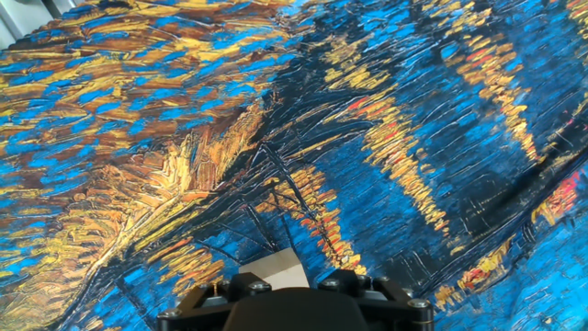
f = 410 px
depth reading for the point at (292,162):
436 mm
depth reading for the point at (108,275):
413 mm
depth reading for the point at (301,127):
435 mm
depth reading for the point at (66,86):
391 mm
depth reading for the point at (3,206):
390 mm
depth reading for the point at (238,32):
415 mm
